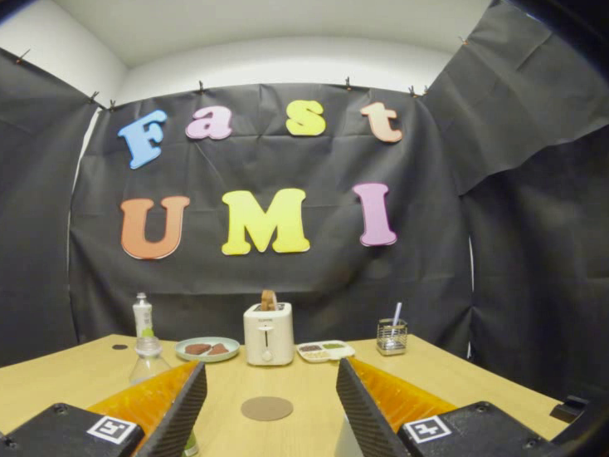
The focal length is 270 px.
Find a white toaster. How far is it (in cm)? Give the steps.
Pixel: (269, 335)
Edge pixels: (245, 336), (292, 332)
Span in the image = √((292 - 245)² + (336 - 332)²) = 47 px
Actual span ≈ 11.9 cm
Distance = focal length · actual span / span in the image = 270 · 11.9 / 47 = 68.4 cm
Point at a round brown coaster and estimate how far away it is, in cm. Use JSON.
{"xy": [265, 408], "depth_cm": 40.5}
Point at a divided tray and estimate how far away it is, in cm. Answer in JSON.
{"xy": [326, 351], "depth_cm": 68.5}
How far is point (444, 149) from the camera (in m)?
1.016
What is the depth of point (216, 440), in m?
0.289
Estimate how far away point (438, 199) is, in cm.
99.5
